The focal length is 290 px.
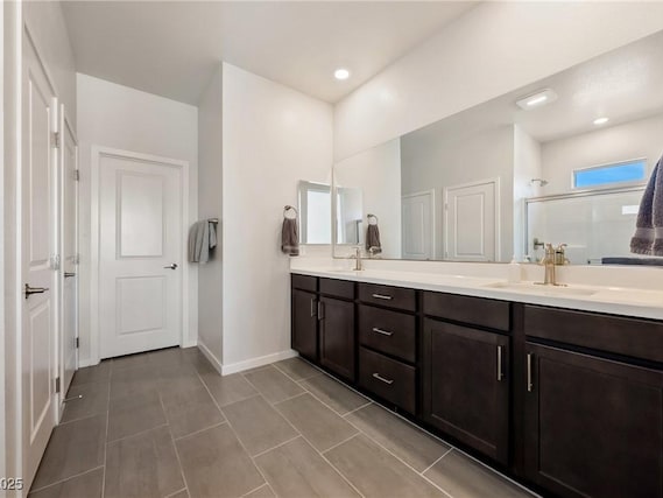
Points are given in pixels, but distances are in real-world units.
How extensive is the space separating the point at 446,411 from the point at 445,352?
0.31 m

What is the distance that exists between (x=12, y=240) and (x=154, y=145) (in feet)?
7.54

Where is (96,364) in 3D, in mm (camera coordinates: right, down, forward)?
(-2191, 1073, 2721)

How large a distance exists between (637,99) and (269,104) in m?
2.56

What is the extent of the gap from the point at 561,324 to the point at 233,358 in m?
2.35

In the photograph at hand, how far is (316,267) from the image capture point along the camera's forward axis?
3009 millimetres

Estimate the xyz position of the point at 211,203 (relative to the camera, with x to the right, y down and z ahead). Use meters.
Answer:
(-1.16, -0.44, 2.83)

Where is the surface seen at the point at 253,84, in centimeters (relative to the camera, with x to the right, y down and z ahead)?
(-72, -151, 270)

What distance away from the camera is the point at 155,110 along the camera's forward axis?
3.06 m

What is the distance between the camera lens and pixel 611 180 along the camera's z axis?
4.83 feet

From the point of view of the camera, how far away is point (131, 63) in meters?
2.54

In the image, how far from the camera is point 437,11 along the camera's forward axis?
1989 mm

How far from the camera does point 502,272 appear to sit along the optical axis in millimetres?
1841

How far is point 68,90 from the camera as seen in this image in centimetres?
225

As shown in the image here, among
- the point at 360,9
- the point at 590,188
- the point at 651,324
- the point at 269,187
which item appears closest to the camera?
the point at 651,324

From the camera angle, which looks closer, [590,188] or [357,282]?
[590,188]

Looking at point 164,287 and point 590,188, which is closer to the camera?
point 590,188

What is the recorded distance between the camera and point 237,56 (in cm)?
247

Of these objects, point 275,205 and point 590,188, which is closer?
point 590,188

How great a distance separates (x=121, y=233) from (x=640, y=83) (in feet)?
12.8

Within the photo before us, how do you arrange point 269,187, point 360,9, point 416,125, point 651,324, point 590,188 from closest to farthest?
1. point 651,324
2. point 590,188
3. point 360,9
4. point 416,125
5. point 269,187

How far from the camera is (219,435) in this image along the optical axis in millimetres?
1694

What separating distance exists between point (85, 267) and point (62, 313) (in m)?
1.03
